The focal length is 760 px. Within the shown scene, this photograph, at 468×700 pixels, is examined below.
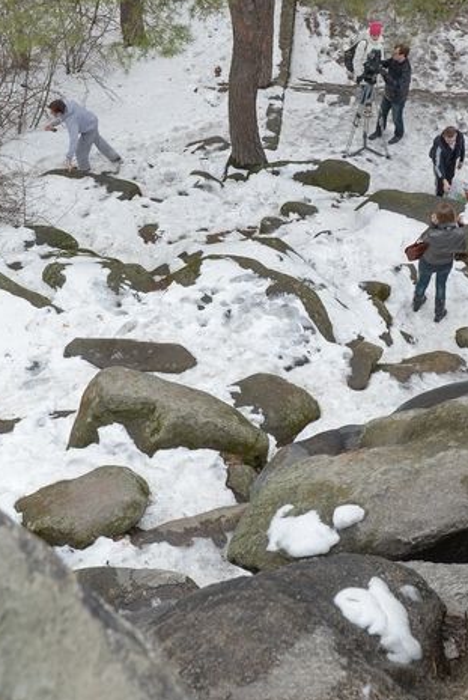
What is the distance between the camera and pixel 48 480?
5.72 metres

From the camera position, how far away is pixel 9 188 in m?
10.1

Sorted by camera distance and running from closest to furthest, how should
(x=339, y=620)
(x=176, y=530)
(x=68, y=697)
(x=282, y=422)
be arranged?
(x=68, y=697) → (x=339, y=620) → (x=176, y=530) → (x=282, y=422)

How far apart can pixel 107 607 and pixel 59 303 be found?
617 centimetres

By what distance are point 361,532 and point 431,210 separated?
6.39 meters

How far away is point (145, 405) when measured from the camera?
19.7 ft

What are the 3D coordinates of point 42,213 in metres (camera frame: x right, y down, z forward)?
(-2.55, -1.83, 10.07)

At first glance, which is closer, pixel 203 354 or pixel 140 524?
pixel 140 524

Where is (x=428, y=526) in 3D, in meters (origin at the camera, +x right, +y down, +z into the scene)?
(1.08, 0.97, 4.35)

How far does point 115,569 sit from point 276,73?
1142 cm

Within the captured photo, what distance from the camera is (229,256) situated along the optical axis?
823 cm

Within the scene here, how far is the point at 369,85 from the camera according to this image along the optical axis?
11467mm

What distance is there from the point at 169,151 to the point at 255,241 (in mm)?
4095

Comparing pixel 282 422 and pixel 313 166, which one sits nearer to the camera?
pixel 282 422

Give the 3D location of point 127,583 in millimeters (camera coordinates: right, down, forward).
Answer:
(-626, 1357, 4638)

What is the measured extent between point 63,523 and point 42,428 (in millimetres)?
1222

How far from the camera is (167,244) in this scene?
9.84 meters

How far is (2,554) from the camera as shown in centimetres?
166

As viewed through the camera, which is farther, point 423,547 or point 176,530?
point 176,530

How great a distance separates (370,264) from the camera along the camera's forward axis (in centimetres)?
905

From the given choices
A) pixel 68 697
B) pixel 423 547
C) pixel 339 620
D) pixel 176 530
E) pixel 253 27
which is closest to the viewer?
pixel 68 697

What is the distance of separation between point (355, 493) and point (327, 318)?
340 cm

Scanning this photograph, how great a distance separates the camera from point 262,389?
6.71m
